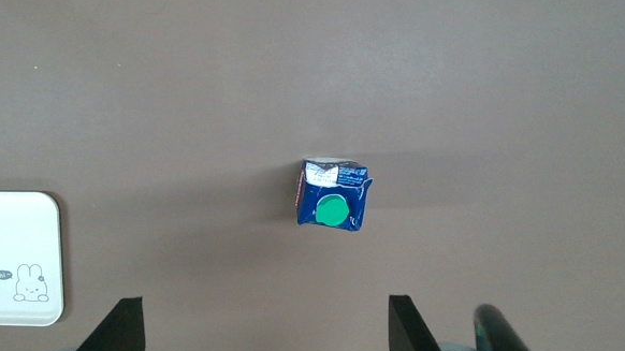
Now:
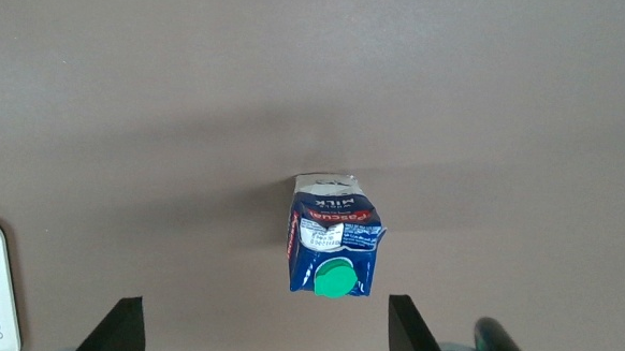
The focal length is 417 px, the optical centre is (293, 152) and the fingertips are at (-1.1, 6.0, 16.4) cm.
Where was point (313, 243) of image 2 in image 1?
[315, 180]
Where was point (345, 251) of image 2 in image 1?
[339, 188]
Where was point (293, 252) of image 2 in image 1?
[300, 197]
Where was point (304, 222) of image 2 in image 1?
[308, 165]
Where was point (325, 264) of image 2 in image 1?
[324, 198]
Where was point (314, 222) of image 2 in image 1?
[316, 165]
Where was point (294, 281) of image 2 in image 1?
[301, 215]
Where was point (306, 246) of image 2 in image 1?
[310, 183]
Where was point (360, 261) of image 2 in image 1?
[351, 198]
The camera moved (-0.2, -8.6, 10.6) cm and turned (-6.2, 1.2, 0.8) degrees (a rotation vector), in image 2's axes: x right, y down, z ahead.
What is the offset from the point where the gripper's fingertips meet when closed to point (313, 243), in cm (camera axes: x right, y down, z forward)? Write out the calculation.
Match in image 1: (315, 180)
Lens distortion: small
Without the rotation = (315, 180) rotated by (6.2, -1.2, -0.8) degrees = (306, 135)
Parallax in y = 135 - 243 = -108 px
Pixels from centre = 135 - 152 = -17 px
Depth = (focal length * move down - pixels from centre * move ahead) / parallax = (417 * (-8.6) - (-17) * 10.6) / (-108) = (-3586.2 - (-180.2)) / (-108) = -3406 / (-108) = 31.5 cm
Right of the camera = (x - centre x) * depth / focal length = (313 - 293) * 31.5 / 417 = 1.5 cm
Down from the camera = (y - centre y) * depth / focal length = (243 - 152) * 31.5 / 417 = 6.9 cm
Offset = (right, down, depth) - fingertips = (1.5, 6.9, 31.5) - (-1.1, 6.0, 16.4) = (2.6, 0.9, 15.1) cm
Between the fingers? no
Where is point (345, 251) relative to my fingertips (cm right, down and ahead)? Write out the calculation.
Match in image 1: (339, 188)
Lens distortion: small
Without the rotation = (339, 188) rotated by (6.2, -1.2, -0.8) degrees = (330, 142)
Parallax in y = 142 - 251 = -109 px
Pixels from centre = 142 - 152 = -10 px
Depth = (focal length * move down - pixels from centre * move ahead) / parallax = (417 * (-8.6) - (-10) * 10.6) / (-109) = (-3586.2 - (-106)) / (-109) = -3480.2 / (-109) = 31.9 cm
Right of the camera = (x - centre x) * depth / focal length = (345 - 293) * 31.9 / 417 = 4.0 cm
Down from the camera = (y - centre y) * depth / focal length = (251 - 152) * 31.9 / 417 = 7.6 cm
Offset = (right, down, depth) - fingertips = (4.0, 7.6, 31.9) - (-1.1, 6.0, 16.4) = (5.1, 1.6, 15.5) cm
Between the fingers? no
